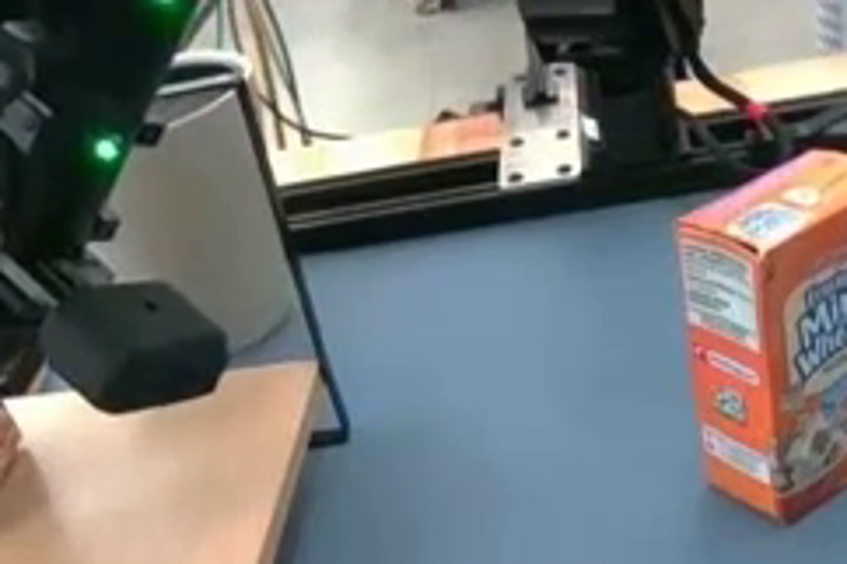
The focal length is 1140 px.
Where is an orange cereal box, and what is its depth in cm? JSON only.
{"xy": [796, 274], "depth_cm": 38.6}
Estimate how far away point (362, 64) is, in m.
3.318
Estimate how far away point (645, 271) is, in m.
0.609
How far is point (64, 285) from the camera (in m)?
0.393
